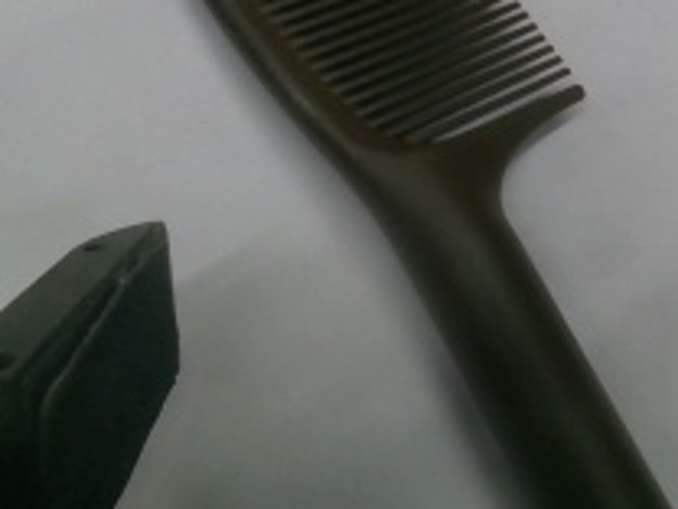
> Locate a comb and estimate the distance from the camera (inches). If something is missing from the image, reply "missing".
428,151, 5 inches
